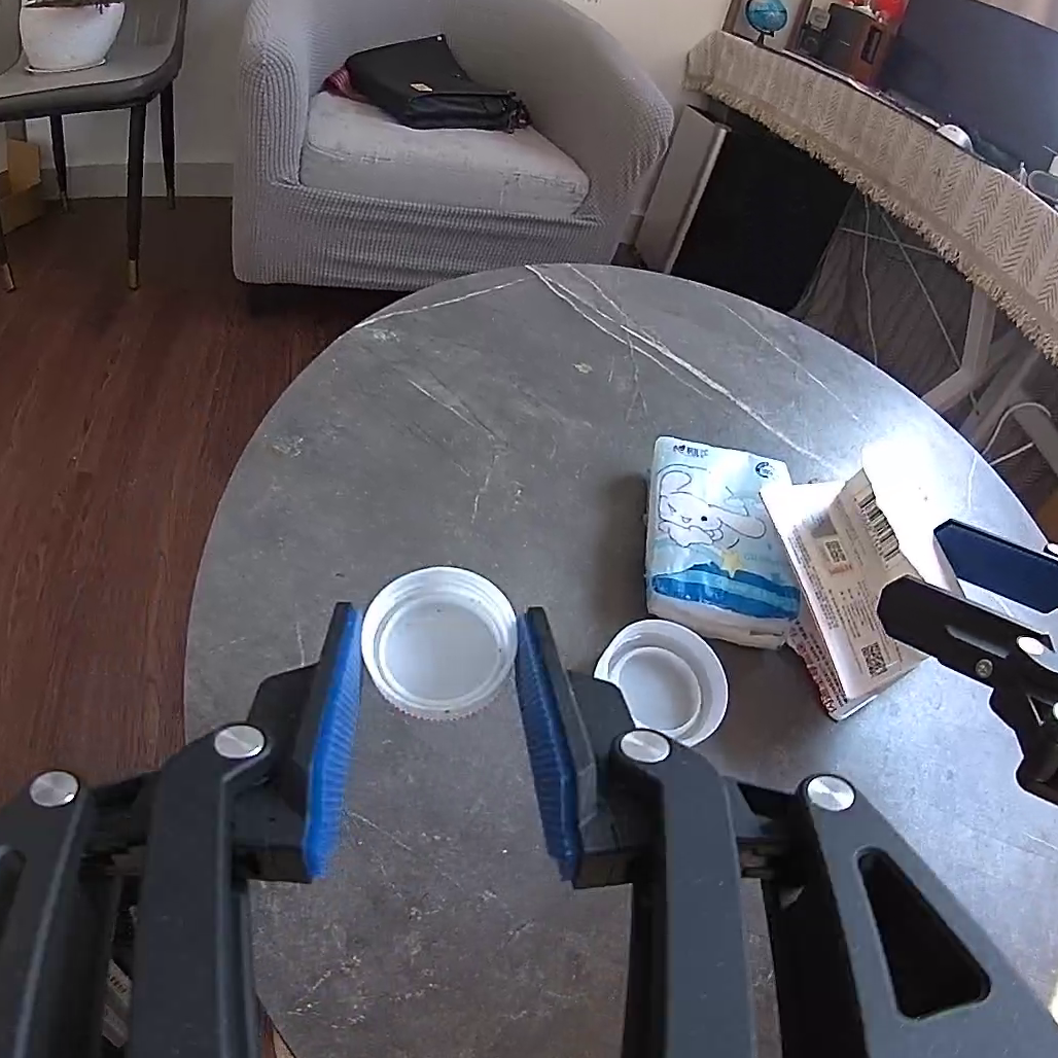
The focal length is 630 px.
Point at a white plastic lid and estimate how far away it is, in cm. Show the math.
Pixel: (439, 642)
Edges: (439, 566), (439, 720)
Span in pixels = 720 − 566 = 154 px
True span ≈ 3.1 cm
Distance = focal length × true span ÷ span in pixels = 630 × 3.1 ÷ 154 = 12.7 cm
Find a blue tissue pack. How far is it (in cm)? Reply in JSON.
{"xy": [712, 549], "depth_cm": 18.5}
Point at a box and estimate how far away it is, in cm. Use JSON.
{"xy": [841, 575], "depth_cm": 17.1}
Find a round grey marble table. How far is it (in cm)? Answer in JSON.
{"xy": [496, 420], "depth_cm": 24.2}
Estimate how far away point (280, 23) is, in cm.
73.7
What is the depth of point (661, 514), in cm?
19.9
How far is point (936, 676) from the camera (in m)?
0.188
